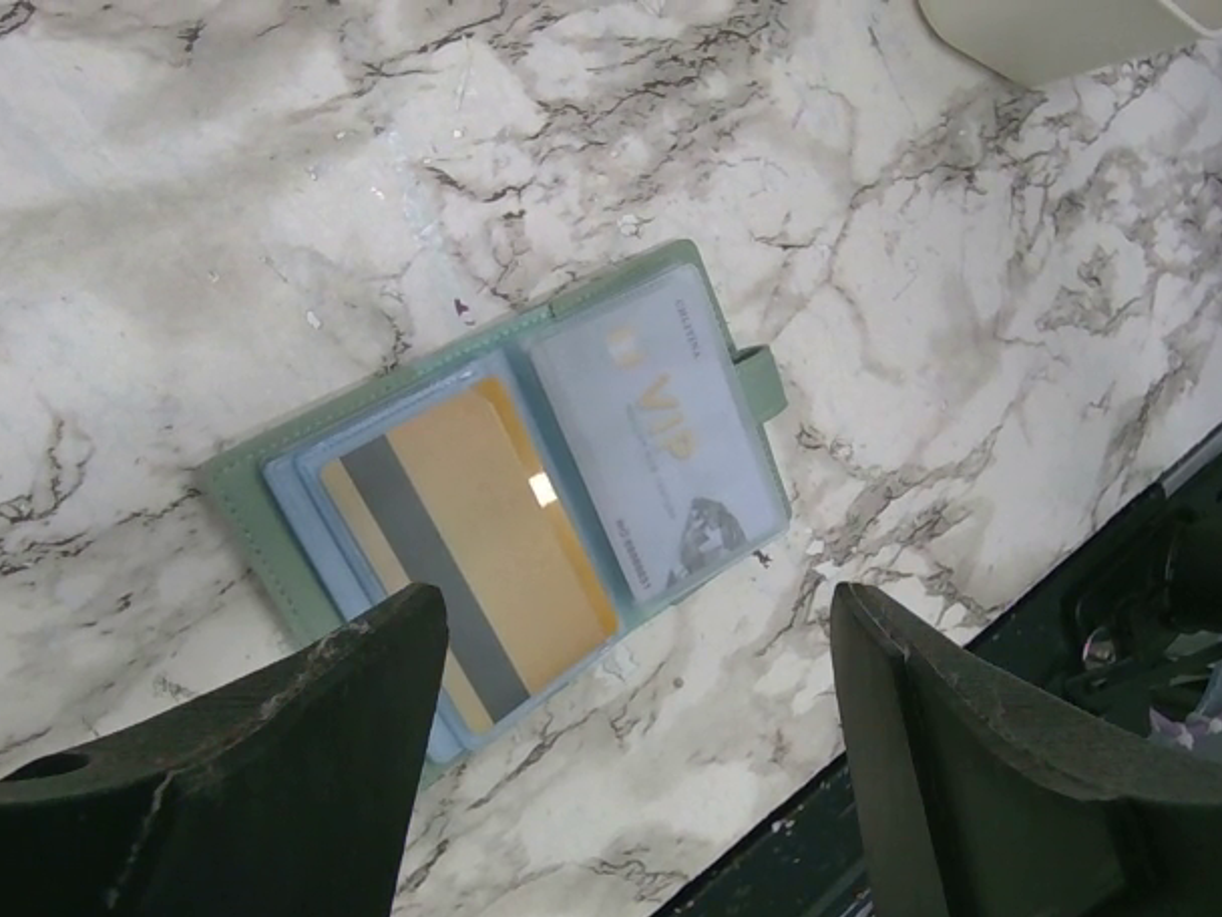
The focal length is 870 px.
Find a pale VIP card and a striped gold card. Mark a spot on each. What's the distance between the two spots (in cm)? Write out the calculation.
Pale VIP card: at (636, 371), depth ≈ 25.6 cm
Striped gold card: at (441, 493), depth ≈ 22.8 cm
Difference in the image plane ≈ 6.1 cm
Depth difference = 25.6 − 22.8 = 2.8 cm
Distance = √(difference in the image plane² + depth difference²) = √(6.1² + 2.8²) = 6.7 cm
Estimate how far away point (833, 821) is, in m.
0.345
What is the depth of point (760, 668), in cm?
31.5
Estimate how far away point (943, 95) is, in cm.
34.4
